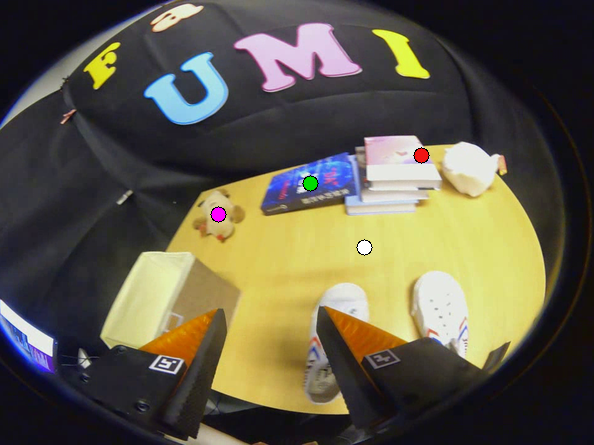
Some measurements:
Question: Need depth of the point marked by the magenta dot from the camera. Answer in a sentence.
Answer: Looking through the camera, the point marked by the magenta dot is about 22.2 inches away.

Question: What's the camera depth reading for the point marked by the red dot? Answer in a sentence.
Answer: The distance between the lens and the point marked by the red dot is 15.8 inches.

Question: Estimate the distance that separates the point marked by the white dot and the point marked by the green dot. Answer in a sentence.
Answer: Measured in 3D, the distance from the point marked by the white dot to the point marked by the green dot is 9.3 inches.

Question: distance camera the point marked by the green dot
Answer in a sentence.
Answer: From the viewpoint of this photo, the point marked by the green dot is 20.3 inches away.

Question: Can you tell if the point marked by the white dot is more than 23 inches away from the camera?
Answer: No.

